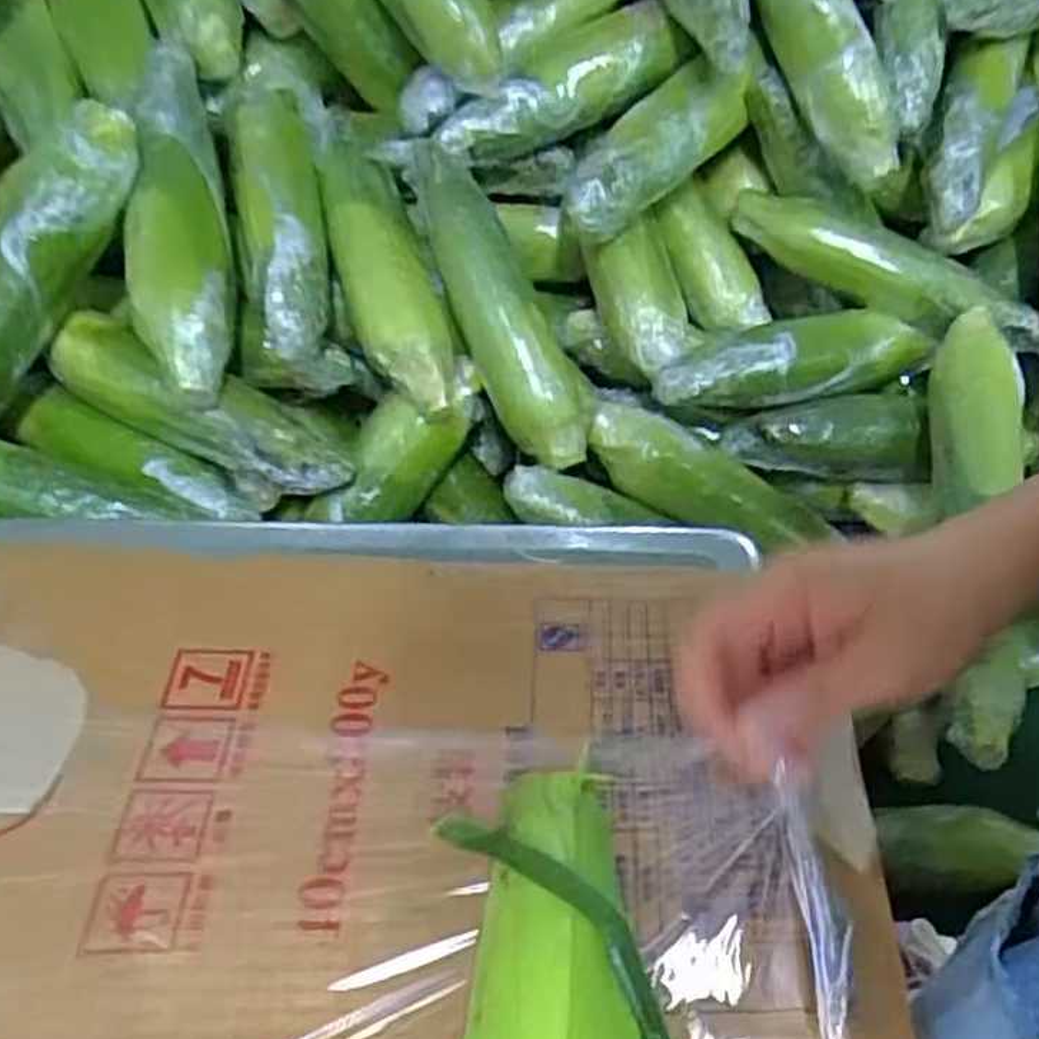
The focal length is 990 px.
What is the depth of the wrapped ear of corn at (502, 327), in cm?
60.6
